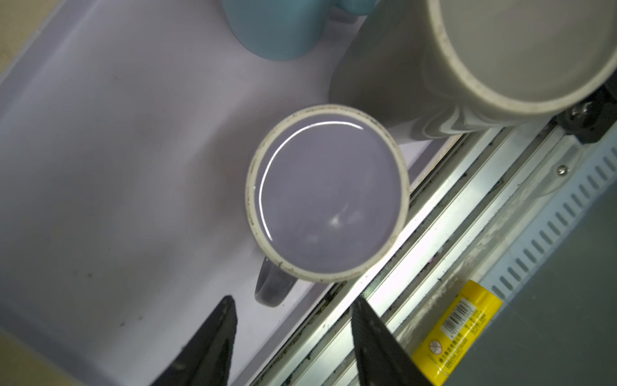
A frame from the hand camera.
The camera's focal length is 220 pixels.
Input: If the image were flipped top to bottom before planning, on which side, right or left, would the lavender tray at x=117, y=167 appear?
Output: left
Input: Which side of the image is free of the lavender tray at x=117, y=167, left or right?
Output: right
